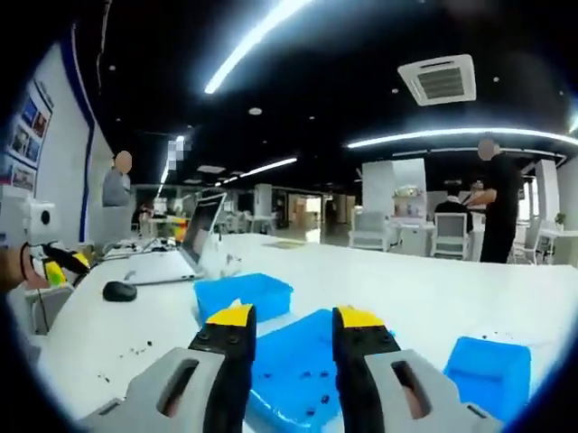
[request] Say which is nearer to the lens: the spot at (275, 201) or the spot at (186, 104).
[reply] The spot at (186, 104) is nearer.
[request] How far is it from the spot at (419, 122) over to the spot at (275, 201), in meters? A rough figure will do.
[reply] Estimated: 3.7m.
[request] What distance separates the spot at (419, 122) from the camera, in meters? A rough figure will do.
[reply] About 2.4m from the camera.
[request] How far into the scene is the spot at (300, 200), counting from the camera, in meters? A rough figure will do.
[reply] Somewhere near 4.6m.
[request] Distance from camera to the spot at (330, 266): does it exceed 0.86m? Answer yes or no.
[reply] no
[request] The spot at (295, 292): less than 0.3m from camera? Answer yes or no.
[reply] no
